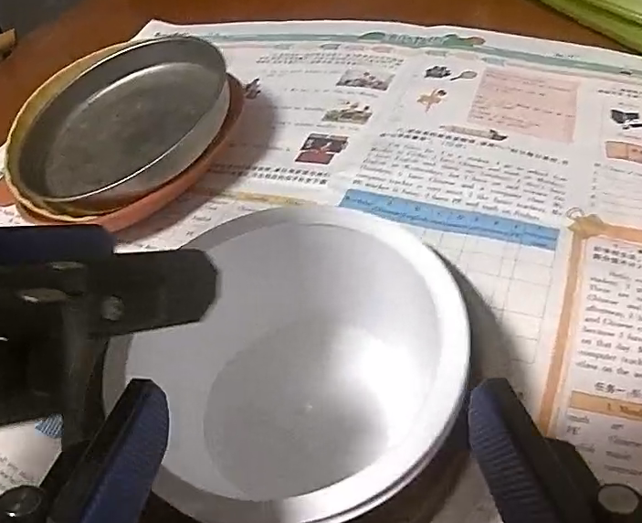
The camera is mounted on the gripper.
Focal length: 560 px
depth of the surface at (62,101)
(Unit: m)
approx. 0.332 m
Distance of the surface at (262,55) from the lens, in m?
approx. 0.406 m
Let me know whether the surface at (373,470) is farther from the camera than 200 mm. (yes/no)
no
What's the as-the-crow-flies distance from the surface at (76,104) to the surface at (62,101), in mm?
approx. 10 mm
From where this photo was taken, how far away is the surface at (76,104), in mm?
approx. 339 mm
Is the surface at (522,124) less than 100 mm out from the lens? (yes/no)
no
